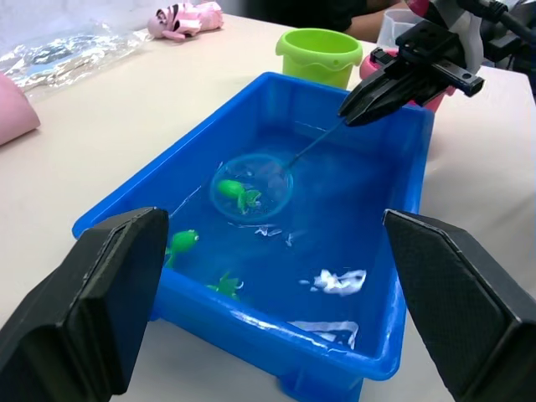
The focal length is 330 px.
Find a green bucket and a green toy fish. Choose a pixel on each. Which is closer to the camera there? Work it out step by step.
Green bucket: at (322, 56), depth ≈ 37.4 cm
Green toy fish: at (231, 188), depth ≈ 29.6 cm
Depths: 29.6 < 37.4
Closer to the camera: green toy fish
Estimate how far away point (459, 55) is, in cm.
25.7
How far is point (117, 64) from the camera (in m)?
0.618
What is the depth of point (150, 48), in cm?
68.4
